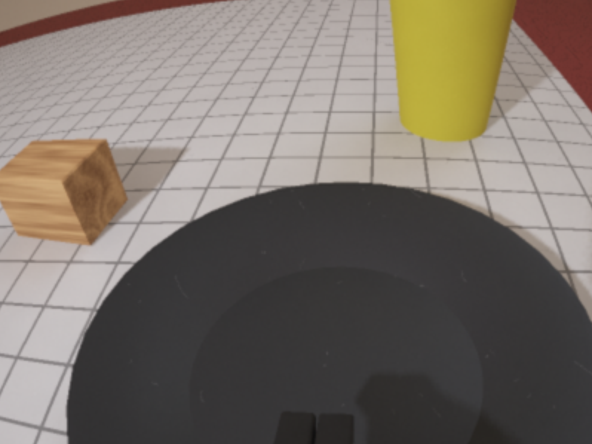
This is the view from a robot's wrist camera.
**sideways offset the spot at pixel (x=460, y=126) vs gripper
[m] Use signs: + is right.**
+0.058

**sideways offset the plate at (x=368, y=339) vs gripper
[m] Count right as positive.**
+0.011

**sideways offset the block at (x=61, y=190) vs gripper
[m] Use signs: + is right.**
-0.114

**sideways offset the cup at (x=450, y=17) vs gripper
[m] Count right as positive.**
+0.046

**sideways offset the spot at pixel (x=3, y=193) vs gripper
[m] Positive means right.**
-0.156

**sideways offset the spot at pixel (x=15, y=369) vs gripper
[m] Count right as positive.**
-0.118

